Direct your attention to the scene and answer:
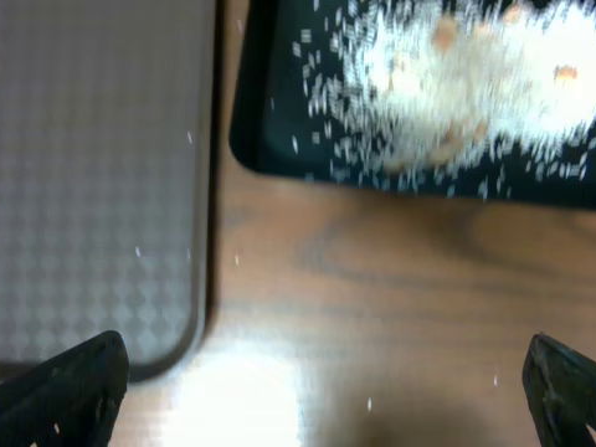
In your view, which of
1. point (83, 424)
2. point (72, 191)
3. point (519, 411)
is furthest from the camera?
point (72, 191)

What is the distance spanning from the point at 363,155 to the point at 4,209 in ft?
0.837

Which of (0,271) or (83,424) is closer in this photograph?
(83,424)

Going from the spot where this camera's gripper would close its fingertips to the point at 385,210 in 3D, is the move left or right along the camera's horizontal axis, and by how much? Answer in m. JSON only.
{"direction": "right", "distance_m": 0.054}

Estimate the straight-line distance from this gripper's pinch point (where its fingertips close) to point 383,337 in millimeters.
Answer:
181

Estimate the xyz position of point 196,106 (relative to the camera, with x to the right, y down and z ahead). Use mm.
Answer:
(-70, -82, 286)

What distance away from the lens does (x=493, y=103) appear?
26.2 cm

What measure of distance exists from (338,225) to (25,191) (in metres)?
0.222

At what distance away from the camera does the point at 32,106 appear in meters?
0.299

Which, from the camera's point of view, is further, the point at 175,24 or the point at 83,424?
the point at 175,24

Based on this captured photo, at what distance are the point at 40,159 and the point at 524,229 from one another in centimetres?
33.9

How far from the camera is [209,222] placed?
0.924 feet

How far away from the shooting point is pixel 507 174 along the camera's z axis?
0.851ft

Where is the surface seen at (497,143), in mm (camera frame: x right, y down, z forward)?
(134, -54, 261)

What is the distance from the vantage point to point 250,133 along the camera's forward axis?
0.880ft

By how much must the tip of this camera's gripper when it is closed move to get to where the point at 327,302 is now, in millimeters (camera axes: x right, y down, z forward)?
(15, 18, 174)

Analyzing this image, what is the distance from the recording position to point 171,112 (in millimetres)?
288

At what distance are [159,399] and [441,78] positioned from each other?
0.944ft

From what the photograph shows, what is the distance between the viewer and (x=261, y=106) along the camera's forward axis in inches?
10.99

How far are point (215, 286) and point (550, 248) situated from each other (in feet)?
0.740

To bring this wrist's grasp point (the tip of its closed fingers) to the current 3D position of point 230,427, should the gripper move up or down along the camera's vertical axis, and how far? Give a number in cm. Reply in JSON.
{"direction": "down", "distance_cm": 10.1}

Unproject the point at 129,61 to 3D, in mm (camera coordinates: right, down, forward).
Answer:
(-120, -117, 294)

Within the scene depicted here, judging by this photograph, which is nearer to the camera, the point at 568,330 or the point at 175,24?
the point at 568,330

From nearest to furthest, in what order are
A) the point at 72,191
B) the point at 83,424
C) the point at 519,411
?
the point at 83,424
the point at 519,411
the point at 72,191

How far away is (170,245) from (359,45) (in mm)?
190

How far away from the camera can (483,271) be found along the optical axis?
10.23 inches

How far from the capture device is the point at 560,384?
80 millimetres
